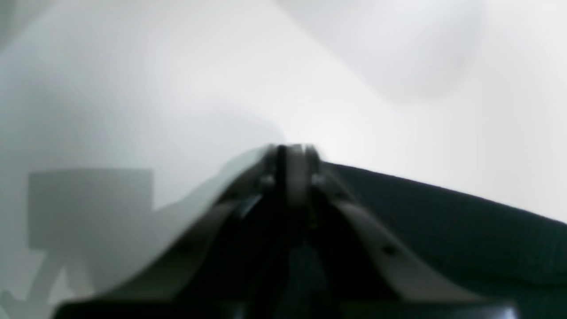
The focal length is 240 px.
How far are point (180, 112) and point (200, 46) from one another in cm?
3.5

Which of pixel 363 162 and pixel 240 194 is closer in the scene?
pixel 240 194

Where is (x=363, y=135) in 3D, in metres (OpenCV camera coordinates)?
(0.043, -0.015, 0.137)

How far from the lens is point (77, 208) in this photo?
0.365ft

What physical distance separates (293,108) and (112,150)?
9.1cm

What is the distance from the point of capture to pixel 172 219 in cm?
11.8

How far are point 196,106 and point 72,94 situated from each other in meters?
0.06

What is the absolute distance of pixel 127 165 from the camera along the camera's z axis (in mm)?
115

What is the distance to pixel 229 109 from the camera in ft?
0.41

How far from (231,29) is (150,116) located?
6.0cm

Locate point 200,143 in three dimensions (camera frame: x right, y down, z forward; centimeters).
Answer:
(-4.4, -0.9, 12.1)

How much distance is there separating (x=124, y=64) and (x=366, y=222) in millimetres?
129

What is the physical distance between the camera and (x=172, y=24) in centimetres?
11.9

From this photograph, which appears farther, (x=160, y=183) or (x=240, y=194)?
(x=160, y=183)

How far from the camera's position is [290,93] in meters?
0.13

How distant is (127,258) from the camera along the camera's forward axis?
0.11 m

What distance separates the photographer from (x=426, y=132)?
144mm

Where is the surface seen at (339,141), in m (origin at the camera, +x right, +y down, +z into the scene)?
(0.029, -0.011, 0.134)

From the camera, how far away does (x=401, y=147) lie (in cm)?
14.1

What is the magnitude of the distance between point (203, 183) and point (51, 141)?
71 millimetres
